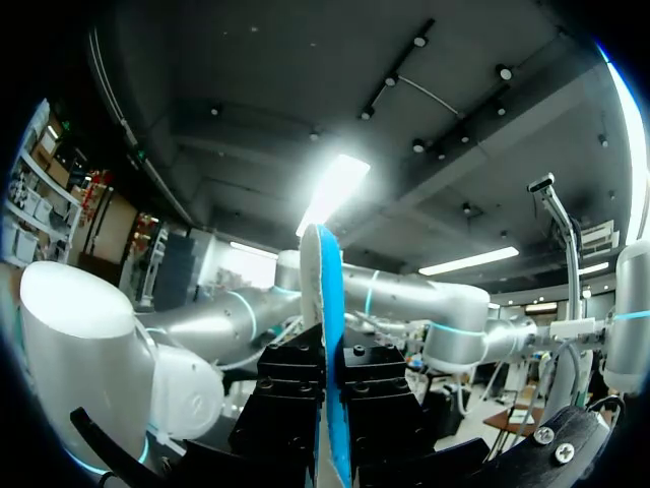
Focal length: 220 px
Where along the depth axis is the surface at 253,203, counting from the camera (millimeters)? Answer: 4989 millimeters or so.
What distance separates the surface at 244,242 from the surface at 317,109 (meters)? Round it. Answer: Best guess: 4.85 meters.
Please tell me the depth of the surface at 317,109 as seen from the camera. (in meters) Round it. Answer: 2.19 meters or so.
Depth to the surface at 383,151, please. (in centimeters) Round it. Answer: Around 273 centimeters.
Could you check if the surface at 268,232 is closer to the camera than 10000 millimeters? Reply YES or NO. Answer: YES
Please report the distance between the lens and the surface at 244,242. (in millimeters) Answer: 6074 millimeters.
